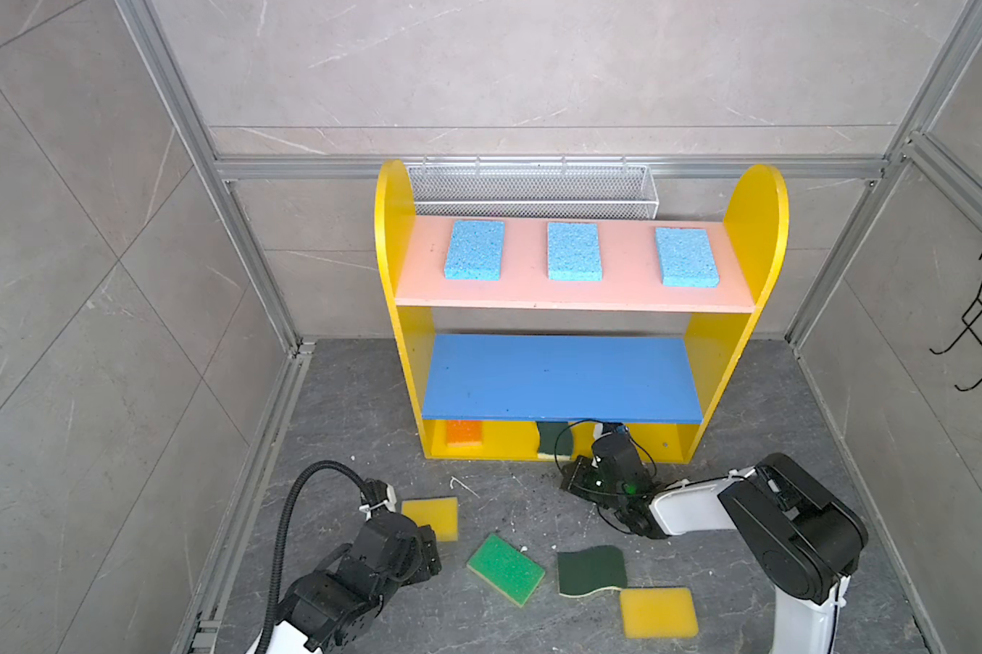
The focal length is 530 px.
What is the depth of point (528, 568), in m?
0.872
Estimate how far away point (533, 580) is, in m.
0.856
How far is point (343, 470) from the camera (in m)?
0.659
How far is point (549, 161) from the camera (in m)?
0.915
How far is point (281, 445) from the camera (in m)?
1.049
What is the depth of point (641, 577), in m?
0.879
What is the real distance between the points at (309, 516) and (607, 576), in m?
0.537
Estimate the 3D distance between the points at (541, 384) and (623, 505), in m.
0.288
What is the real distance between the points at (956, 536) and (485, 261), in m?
0.853
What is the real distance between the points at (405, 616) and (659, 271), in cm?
66.0
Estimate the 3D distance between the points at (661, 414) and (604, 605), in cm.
32.7
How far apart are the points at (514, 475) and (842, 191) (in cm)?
81.2
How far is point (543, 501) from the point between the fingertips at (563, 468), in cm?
7.3
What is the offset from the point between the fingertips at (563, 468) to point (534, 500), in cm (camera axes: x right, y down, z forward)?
-5.5, 5.5, -2.3
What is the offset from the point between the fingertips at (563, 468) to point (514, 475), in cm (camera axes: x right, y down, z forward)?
-9.2, 1.6, 1.2
